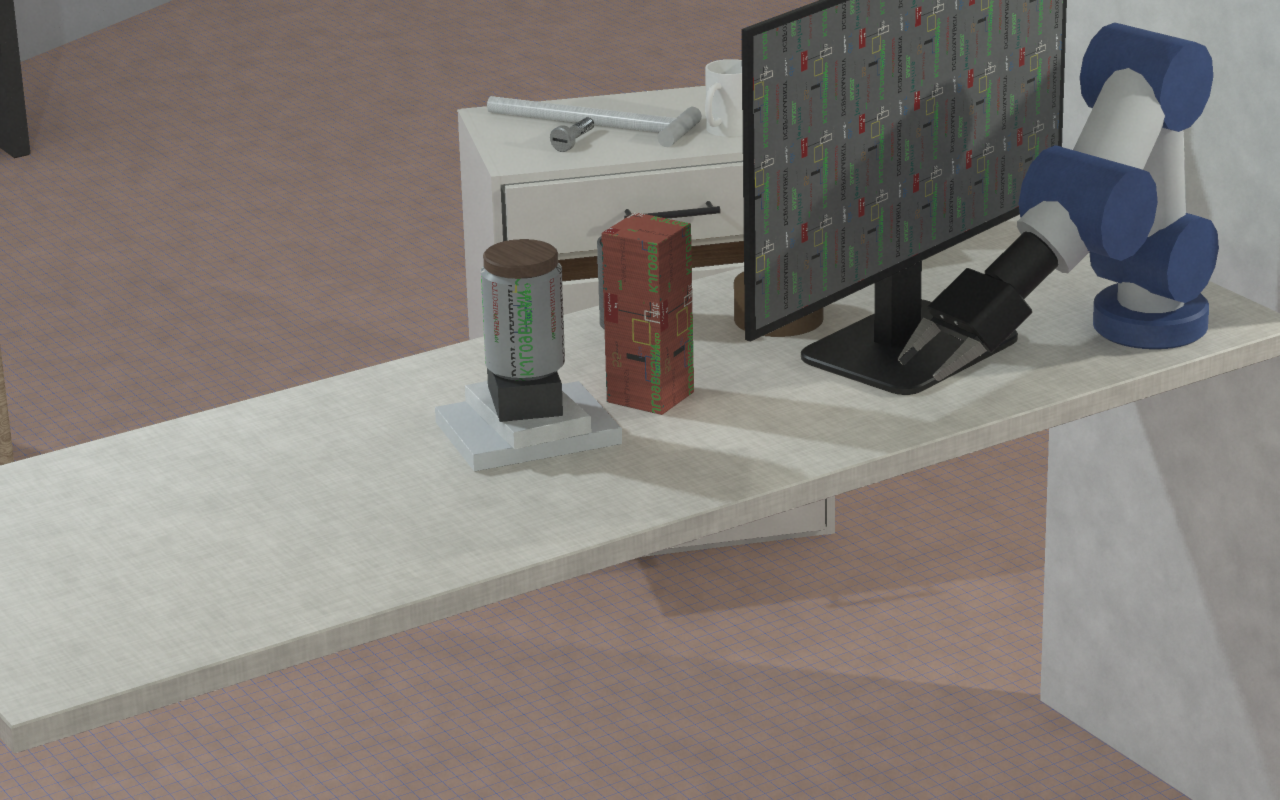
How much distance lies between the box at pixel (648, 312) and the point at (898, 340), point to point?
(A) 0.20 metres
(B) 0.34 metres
B

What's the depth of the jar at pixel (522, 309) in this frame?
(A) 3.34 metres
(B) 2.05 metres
A

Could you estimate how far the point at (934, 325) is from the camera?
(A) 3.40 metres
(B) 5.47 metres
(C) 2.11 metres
A

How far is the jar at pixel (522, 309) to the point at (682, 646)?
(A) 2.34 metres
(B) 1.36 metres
B

